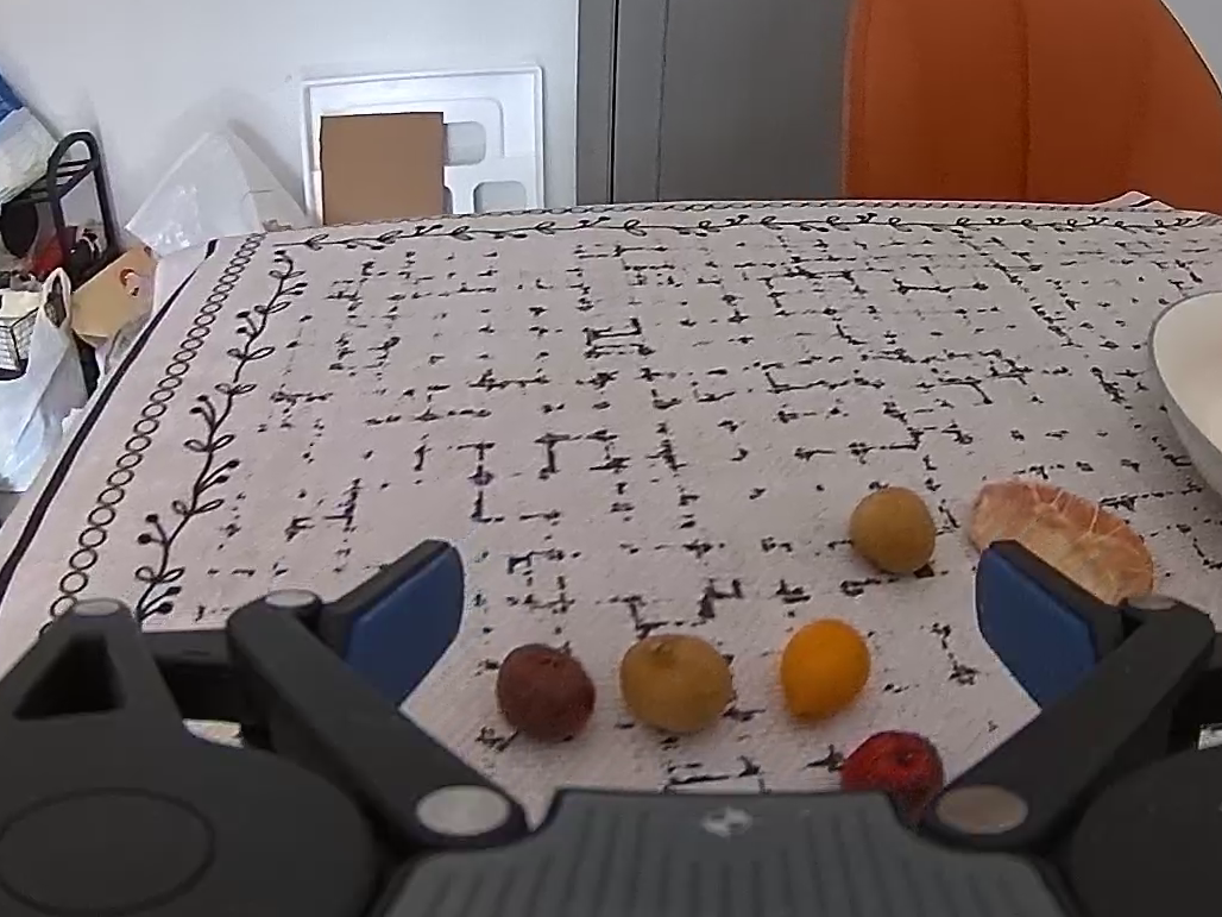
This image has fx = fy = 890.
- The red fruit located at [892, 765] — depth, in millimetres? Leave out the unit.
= 187
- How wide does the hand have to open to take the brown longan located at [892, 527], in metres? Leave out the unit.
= 0.028
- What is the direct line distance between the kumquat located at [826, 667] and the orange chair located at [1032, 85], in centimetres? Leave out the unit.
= 75.9
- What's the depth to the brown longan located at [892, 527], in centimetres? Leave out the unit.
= 26.1
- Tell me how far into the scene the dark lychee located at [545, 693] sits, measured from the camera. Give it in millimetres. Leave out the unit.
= 199
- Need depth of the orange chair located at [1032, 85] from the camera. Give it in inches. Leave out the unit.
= 32.7
